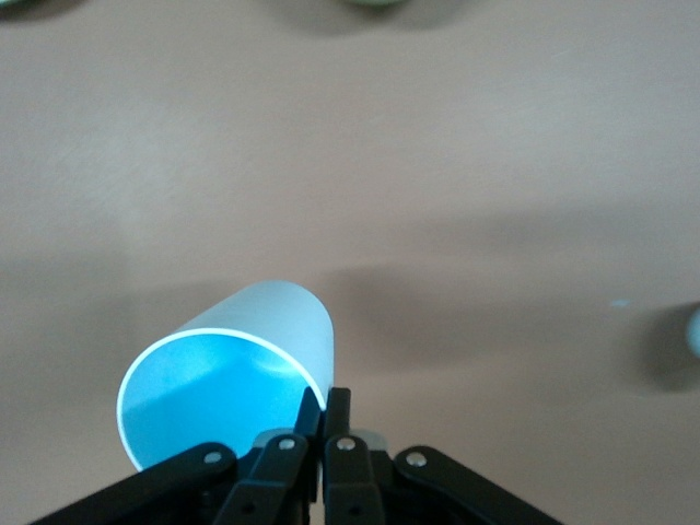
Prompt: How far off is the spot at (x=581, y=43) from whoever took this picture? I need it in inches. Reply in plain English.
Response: It's 12.2 inches away.

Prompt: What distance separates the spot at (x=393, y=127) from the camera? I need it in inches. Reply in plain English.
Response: Looks like 12.3 inches.

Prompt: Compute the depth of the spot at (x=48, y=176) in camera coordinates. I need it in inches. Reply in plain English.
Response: About 12.0 inches from the camera.

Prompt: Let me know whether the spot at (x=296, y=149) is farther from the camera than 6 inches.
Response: yep

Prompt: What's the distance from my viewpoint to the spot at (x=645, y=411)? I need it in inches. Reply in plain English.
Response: The camera is 14.5 inches from the spot at (x=645, y=411).

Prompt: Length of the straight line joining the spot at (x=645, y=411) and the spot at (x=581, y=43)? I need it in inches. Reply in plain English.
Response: Straight line: 12.3 inches.

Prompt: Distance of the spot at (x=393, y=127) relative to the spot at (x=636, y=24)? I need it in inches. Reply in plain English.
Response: 7.7 inches or so.

